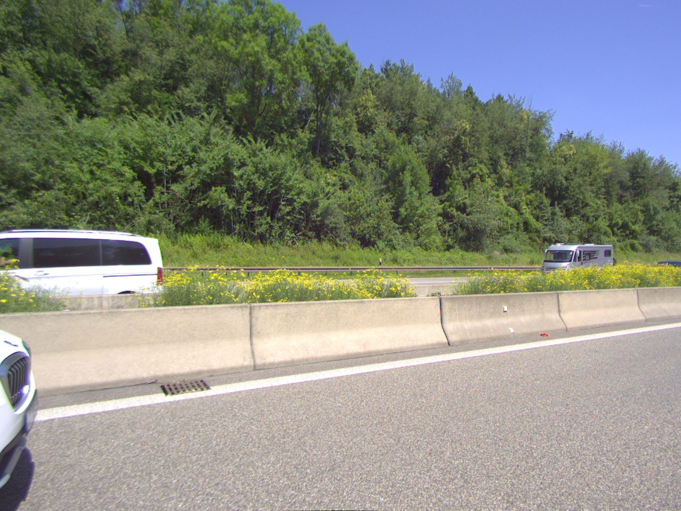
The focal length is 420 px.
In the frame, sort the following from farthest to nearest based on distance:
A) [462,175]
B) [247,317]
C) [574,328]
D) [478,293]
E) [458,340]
[462,175], [574,328], [478,293], [458,340], [247,317]

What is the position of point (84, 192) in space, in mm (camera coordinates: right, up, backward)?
(-16270, 3854, -26634)

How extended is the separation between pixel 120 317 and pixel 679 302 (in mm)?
14680

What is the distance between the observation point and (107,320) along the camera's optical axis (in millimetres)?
4774

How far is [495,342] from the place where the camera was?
297 inches

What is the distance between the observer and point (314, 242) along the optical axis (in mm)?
32602

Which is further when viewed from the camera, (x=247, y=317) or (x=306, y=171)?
(x=306, y=171)

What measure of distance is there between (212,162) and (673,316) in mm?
28203

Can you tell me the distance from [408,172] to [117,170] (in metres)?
27.0

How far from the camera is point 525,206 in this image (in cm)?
5536

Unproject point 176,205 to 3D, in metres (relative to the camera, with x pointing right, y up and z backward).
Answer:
(-12.30, 3.64, -31.40)

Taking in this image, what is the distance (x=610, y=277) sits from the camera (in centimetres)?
1087

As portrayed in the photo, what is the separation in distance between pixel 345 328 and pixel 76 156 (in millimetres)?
30442

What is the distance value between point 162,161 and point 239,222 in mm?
6978

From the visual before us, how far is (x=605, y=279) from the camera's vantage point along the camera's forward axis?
35.4 ft

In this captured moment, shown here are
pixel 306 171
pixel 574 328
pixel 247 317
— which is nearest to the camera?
pixel 247 317

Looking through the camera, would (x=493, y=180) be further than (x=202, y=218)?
Yes

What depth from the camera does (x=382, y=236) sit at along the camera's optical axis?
39957mm

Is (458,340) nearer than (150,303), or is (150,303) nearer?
(150,303)

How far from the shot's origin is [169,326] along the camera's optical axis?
16.7 ft

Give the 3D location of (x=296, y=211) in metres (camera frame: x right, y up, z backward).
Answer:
(-3.86, 3.72, -36.75)

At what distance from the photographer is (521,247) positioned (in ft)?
164

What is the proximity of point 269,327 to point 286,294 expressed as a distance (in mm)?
1084
